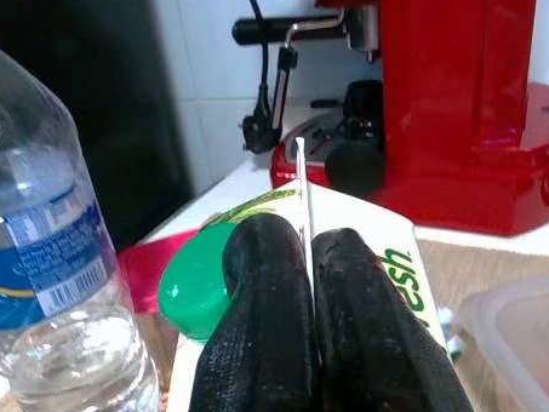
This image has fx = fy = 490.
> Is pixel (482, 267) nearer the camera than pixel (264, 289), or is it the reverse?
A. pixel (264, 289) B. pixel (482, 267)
A
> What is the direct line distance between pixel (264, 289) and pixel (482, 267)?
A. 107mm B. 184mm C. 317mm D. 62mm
C
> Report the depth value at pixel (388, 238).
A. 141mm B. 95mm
A
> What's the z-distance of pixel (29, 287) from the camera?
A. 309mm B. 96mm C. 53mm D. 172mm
D
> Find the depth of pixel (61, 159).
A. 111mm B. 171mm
B
